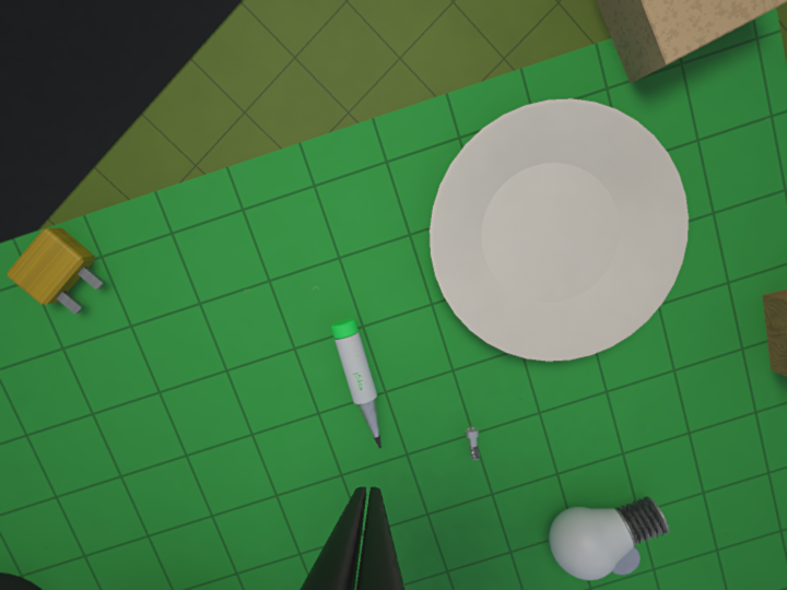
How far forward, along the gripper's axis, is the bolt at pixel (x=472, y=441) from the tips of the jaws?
Approximately 20.5 cm.
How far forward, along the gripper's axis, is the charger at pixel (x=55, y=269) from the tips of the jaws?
Approximately 18.3 cm.
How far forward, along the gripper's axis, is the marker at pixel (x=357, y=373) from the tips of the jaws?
Approximately 19.2 cm.
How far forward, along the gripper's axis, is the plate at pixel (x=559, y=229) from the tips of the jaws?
Approximately 21.0 cm.
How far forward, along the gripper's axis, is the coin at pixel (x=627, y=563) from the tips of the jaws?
Approximately 21.7 cm.
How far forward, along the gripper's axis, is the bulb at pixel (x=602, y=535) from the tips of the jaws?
Approximately 17.9 cm.
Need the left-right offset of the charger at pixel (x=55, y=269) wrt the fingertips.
Left by 21.0 cm.
